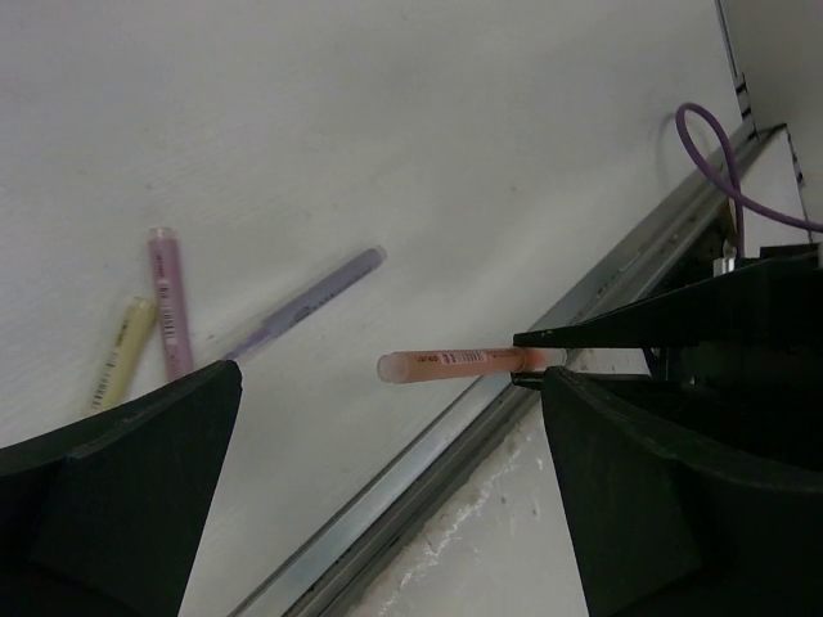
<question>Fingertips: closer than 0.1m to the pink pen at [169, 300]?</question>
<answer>no</answer>
